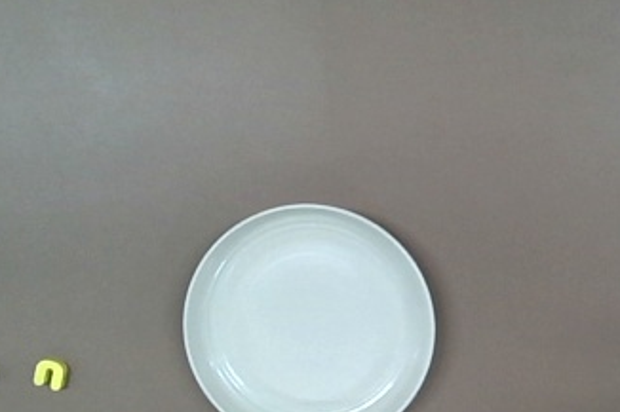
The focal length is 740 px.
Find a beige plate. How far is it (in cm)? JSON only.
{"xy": [309, 325], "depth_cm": 60.0}
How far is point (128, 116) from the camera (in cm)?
57.9
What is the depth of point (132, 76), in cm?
57.4
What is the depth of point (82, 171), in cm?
58.6
